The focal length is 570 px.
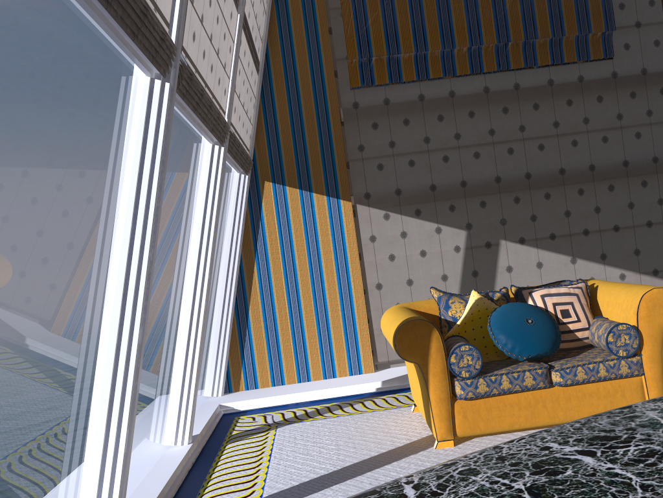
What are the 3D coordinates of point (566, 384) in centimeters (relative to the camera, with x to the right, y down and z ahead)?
(139, 81, 357)

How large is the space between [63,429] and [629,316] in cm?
2259

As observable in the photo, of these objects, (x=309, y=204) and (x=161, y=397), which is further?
(x=161, y=397)

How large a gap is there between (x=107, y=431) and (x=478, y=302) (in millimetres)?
2484

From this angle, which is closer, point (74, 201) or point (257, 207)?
point (257, 207)

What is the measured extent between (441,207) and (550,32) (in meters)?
2.00

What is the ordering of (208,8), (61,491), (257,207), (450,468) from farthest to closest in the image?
(61,491), (257,207), (208,8), (450,468)

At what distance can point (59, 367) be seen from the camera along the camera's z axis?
21.7 meters

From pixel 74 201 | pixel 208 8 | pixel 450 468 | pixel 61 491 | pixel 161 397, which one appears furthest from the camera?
pixel 74 201

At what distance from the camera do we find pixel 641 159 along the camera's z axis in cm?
581

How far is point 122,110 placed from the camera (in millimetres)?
23692

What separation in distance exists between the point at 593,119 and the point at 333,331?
3.36m

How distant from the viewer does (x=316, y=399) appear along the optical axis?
5.18 metres

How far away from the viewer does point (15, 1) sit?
22469 millimetres

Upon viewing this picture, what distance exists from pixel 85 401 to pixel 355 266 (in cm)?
2002

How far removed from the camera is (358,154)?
568cm

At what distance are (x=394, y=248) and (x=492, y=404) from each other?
237cm

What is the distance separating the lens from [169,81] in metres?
2.58

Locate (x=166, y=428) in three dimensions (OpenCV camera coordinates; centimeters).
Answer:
(-288, 281, 929)

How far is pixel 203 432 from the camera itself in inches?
175

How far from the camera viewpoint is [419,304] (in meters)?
4.40

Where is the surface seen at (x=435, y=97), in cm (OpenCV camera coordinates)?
(91, -156, 571)
